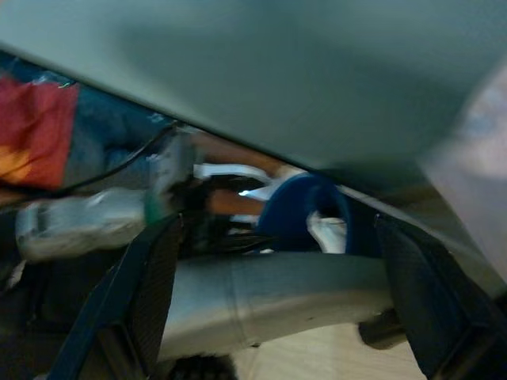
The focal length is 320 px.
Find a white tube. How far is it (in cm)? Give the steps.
Pixel: (234, 302)
Opposite edges: (266, 254), (276, 337)
Size in pixels = √((276 − 266)² + (337 − 254)²) = 84 px
Actual size ≈ 8.1 cm
Depth = focal length × actual size ÷ size in pixels = 320 × 8.1 ÷ 84 = 30.9 cm
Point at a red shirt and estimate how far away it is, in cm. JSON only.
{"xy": [44, 110], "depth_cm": 100.7}
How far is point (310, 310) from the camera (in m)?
0.311
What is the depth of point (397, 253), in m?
0.094
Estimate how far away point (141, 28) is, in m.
0.347
